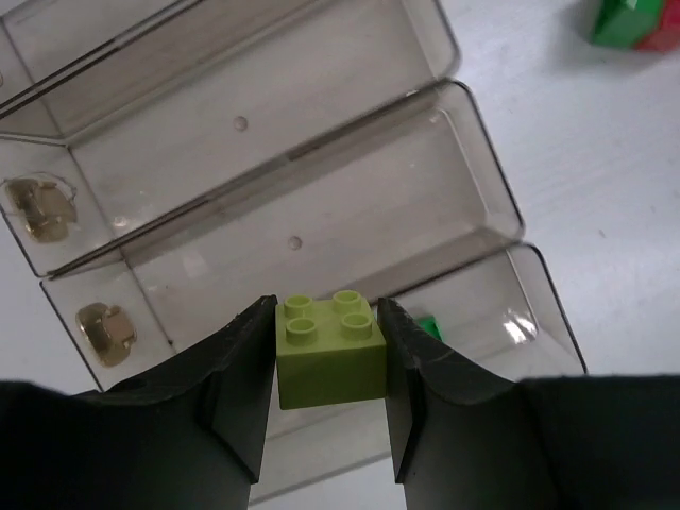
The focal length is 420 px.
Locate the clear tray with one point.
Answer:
[472,121]

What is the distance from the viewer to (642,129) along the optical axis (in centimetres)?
22.7

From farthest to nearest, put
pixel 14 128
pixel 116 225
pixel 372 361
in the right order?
pixel 116 225
pixel 14 128
pixel 372 361

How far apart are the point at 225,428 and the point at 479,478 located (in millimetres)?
56

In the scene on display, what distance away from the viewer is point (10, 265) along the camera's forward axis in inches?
11.09

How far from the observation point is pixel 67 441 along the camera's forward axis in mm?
44

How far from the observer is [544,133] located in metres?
0.233

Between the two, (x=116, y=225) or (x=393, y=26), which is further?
(x=116, y=225)

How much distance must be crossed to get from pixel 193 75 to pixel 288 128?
0.064 m

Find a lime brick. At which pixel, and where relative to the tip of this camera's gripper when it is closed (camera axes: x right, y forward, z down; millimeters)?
[329,359], offset (2, -37, 11)

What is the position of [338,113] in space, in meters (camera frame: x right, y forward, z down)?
(-0.003, 0.241, -0.086)

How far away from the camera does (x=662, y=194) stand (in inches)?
9.15

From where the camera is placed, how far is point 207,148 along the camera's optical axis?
0.827ft

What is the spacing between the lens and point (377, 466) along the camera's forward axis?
282mm

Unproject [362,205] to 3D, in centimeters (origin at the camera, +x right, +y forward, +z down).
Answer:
(1.2, 25.0, -3.3)

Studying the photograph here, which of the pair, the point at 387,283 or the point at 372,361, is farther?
the point at 387,283

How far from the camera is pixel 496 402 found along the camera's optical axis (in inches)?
1.67

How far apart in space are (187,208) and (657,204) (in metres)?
0.256

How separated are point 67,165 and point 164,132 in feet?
0.210
